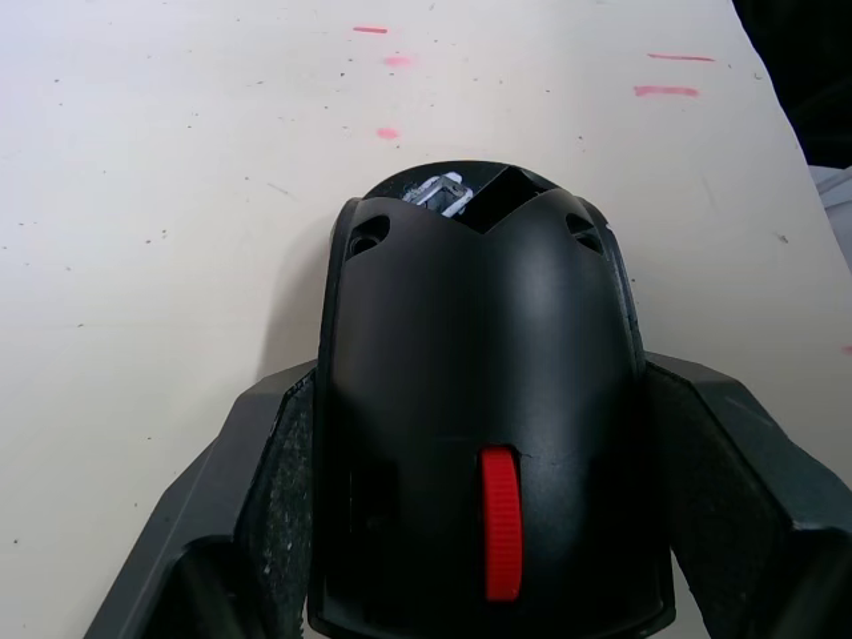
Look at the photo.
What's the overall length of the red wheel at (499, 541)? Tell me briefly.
Looks like 20 mm.
